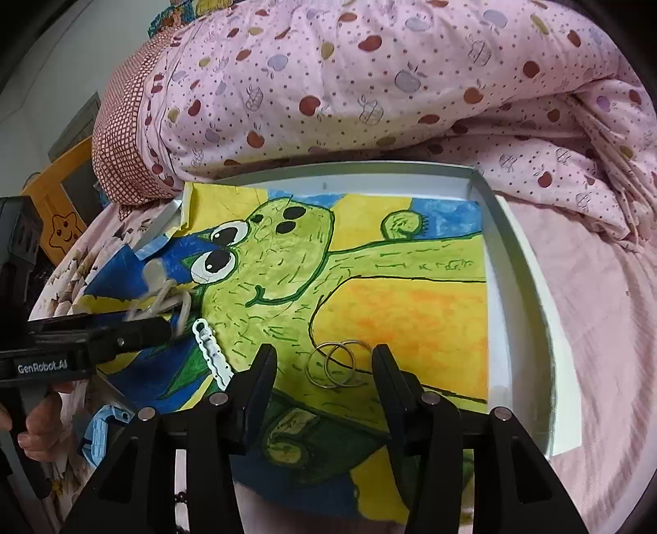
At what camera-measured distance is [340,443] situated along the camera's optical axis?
4.06 inches

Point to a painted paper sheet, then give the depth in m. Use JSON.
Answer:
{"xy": [411, 304], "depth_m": 0.155}

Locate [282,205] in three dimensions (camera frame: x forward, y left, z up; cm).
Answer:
(25.3, 4.3, 8.4)

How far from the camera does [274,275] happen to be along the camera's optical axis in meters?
0.194

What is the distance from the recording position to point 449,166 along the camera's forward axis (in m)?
0.196

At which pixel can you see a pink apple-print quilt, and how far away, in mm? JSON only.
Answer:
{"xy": [370, 82], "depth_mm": 145}

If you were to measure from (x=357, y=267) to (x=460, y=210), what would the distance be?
11.0 centimetres

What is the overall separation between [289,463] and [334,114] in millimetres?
235

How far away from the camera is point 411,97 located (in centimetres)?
14.7

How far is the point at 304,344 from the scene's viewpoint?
0.152 metres

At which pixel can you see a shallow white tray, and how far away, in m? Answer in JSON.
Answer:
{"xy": [522, 263], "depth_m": 0.121}

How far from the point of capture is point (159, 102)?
205mm

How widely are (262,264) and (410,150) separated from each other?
0.196 metres

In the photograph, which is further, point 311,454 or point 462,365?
point 462,365

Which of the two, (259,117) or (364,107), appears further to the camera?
(259,117)

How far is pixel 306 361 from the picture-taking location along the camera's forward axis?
0.145 m

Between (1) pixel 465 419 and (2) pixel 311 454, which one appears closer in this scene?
(1) pixel 465 419

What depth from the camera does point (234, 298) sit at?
0.617 feet

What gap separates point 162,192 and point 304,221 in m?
0.262

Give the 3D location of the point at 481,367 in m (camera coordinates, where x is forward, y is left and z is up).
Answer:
(0.116, -0.088, -0.046)
